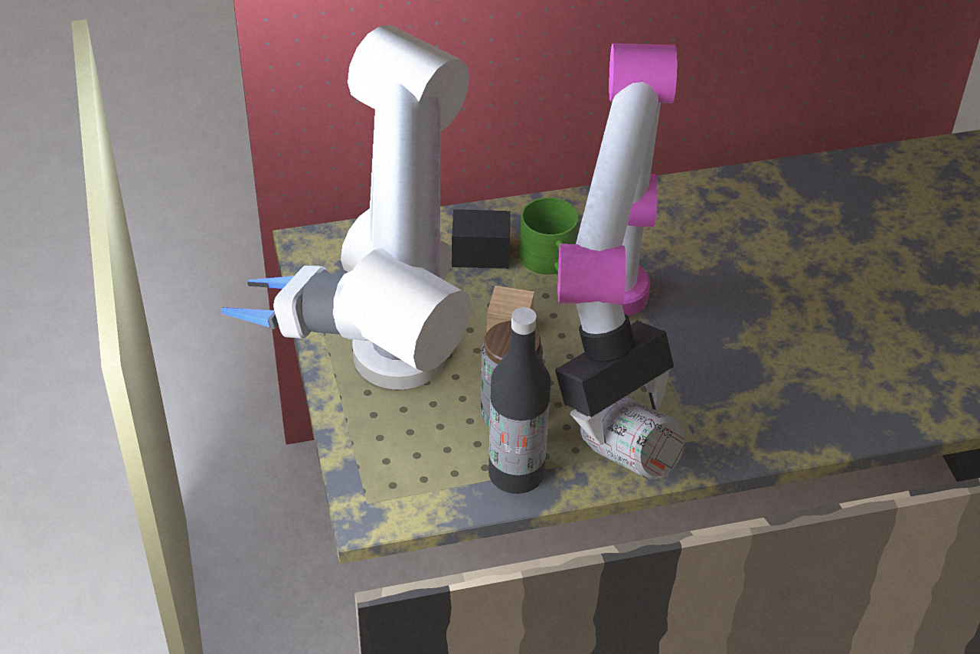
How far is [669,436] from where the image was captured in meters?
2.03

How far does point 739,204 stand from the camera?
2511 millimetres

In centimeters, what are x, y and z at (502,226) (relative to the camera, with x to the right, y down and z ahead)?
(1.9, -15.2, 236.8)

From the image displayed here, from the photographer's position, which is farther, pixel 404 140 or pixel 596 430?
pixel 596 430

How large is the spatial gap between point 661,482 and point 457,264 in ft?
1.63

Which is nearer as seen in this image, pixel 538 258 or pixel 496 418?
pixel 496 418

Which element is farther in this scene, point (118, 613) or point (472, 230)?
point (118, 613)

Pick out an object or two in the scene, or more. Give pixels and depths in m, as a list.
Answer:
- box (481, 239): 2.355 m
- jar (639, 439): 2.008 m

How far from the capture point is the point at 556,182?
2.72 meters

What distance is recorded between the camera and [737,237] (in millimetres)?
2457

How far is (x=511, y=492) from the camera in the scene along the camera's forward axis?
2097 millimetres

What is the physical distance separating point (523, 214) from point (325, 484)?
538 millimetres

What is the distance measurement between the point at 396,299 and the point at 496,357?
37.5 centimetres

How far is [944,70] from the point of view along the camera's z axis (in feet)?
9.01

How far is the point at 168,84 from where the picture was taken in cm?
382.8

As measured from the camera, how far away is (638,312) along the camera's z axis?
2338 mm

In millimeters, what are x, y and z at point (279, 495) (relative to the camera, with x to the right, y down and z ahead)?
(-398, 317, 2962)

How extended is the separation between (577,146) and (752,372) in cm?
60.2
